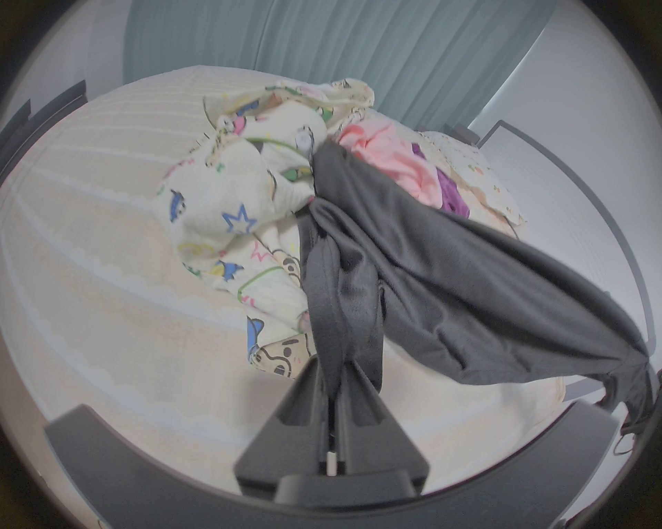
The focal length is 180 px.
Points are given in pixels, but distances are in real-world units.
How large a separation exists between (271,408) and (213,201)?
0.138 m

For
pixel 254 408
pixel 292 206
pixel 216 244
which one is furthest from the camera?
pixel 292 206

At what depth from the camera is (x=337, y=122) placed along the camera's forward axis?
0.558ft

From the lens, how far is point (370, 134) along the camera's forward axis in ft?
0.637

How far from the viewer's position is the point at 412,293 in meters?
0.132

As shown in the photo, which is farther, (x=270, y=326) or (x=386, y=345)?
(x=386, y=345)

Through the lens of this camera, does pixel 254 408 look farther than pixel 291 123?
No

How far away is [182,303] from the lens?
0.104m

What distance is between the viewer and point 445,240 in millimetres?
118

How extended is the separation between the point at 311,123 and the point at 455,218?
15.0cm

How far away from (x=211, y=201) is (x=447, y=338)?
0.195 metres

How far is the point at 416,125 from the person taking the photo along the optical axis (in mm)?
1158

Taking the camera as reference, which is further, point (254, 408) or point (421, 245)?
point (421, 245)

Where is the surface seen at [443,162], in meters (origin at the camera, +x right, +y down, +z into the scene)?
(0.509, -0.459, 0.648)

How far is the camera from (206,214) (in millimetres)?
97

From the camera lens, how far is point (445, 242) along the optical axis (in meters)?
0.118

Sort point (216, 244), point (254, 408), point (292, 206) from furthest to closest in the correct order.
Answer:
point (292, 206) > point (216, 244) > point (254, 408)

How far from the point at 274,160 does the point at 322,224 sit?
6.2 centimetres

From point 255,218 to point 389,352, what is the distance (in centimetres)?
15.4

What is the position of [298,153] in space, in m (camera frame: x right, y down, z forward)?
(-0.025, -0.089, 0.128)

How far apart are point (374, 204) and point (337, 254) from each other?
0.052 m

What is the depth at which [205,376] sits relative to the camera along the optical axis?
0.289ft

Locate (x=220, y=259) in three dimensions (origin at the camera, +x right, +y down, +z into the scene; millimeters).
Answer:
(-78, -3, 116)
